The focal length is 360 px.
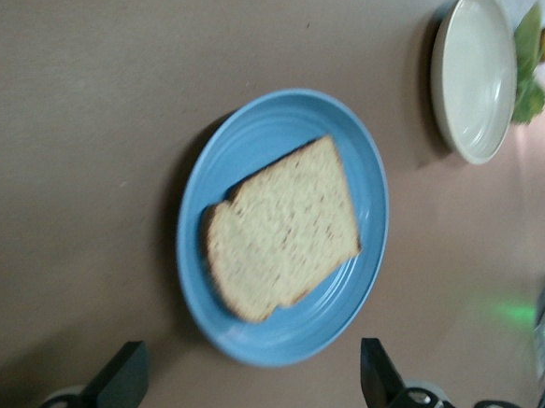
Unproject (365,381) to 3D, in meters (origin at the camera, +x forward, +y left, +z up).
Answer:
(0.140, -0.037, -0.070)

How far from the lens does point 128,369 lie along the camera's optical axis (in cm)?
13.1

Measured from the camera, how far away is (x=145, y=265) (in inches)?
8.76

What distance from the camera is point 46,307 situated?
7.53 inches

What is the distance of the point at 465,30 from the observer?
43.4 cm

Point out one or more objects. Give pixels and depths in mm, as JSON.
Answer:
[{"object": "plate", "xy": [257, 133], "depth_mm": 259}]

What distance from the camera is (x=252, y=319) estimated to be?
9.96 inches

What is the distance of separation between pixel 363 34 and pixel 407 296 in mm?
286

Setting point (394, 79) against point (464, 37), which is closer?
point (394, 79)

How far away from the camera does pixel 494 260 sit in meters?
0.574

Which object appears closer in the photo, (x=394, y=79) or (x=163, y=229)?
(x=163, y=229)

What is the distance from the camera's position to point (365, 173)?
31.9 centimetres

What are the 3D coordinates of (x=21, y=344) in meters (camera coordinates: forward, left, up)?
(0.186, 0.129, -0.073)

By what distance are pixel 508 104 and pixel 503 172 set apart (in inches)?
4.73

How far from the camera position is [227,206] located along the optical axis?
0.788 feet

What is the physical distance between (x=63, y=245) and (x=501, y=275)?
65.3 cm

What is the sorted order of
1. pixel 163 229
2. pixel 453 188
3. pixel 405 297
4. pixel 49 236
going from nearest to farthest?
1. pixel 49 236
2. pixel 163 229
3. pixel 405 297
4. pixel 453 188

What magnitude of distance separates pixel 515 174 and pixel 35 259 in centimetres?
68.3
